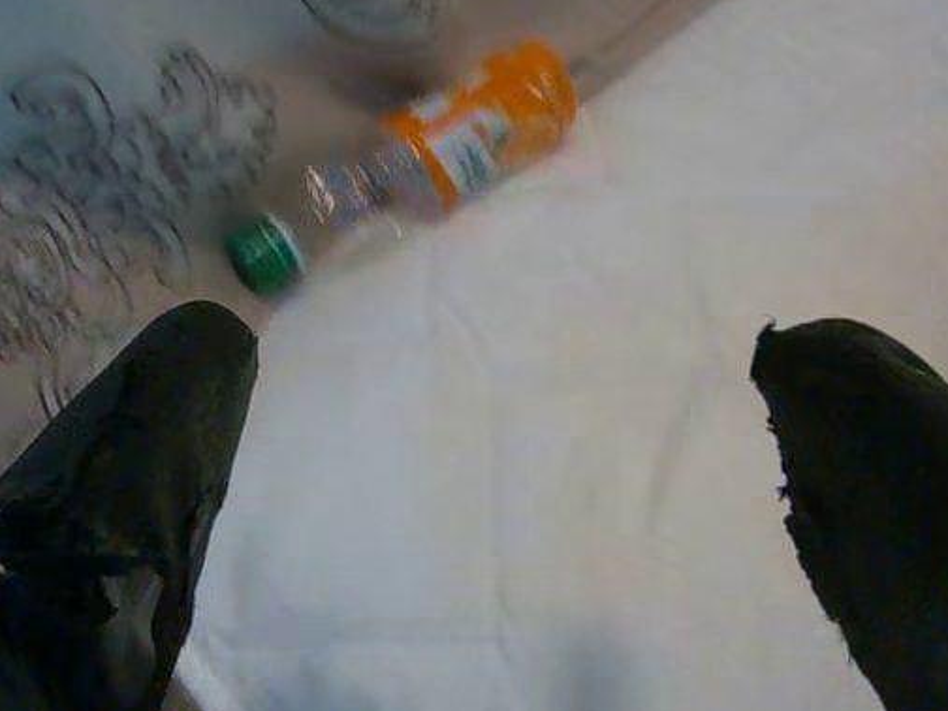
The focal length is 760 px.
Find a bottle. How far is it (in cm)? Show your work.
Position in the image: (469, 136)
Edges: (237, 272), (568, 75)
Size in pixels = √((568 - 237)² + (272 - 75)²) = 385 px
Physical size ≈ 18.6 cm
Depth = focal length · physical size / size in pixels = 760 · 18.6 / 385 = 36.7 cm
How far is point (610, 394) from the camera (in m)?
0.29
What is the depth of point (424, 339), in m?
0.31
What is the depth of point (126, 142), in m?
0.27
